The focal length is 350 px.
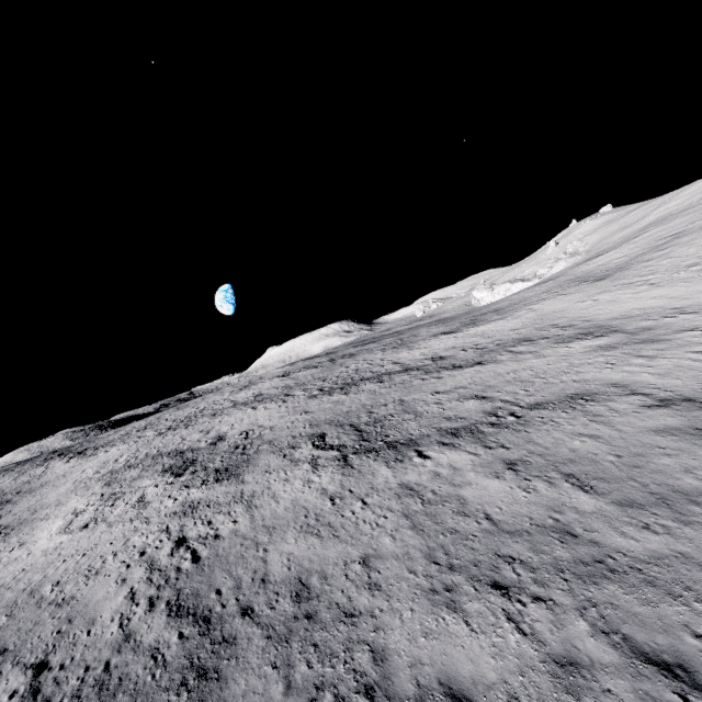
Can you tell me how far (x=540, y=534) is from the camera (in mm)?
10938

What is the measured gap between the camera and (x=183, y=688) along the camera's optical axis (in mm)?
9164

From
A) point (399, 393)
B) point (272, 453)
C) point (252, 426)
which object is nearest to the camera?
point (272, 453)

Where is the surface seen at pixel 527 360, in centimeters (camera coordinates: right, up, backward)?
(1364, -72, -2719)

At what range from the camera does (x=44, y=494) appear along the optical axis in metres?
38.2

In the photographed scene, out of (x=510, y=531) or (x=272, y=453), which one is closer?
(x=510, y=531)

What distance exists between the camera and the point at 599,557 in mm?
9633

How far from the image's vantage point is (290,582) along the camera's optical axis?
11789 millimetres

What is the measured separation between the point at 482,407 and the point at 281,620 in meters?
15.6

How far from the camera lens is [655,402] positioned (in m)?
16.4

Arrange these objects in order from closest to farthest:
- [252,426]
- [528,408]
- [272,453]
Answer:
[528,408]
[272,453]
[252,426]

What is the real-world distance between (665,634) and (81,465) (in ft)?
195

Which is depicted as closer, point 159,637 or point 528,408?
point 159,637

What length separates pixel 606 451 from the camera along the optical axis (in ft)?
46.0

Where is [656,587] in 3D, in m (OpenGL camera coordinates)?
(7.38, -5.71, -8.48)

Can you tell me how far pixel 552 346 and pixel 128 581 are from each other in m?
30.7

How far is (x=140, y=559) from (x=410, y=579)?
12713 millimetres

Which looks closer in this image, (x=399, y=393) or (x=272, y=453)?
(x=272, y=453)

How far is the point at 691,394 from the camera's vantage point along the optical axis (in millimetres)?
16172

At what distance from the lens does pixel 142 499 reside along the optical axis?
78.3ft

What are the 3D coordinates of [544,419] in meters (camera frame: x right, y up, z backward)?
(9.82, -3.48, -17.81)

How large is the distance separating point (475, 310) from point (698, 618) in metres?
66.3

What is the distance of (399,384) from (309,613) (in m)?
22.8
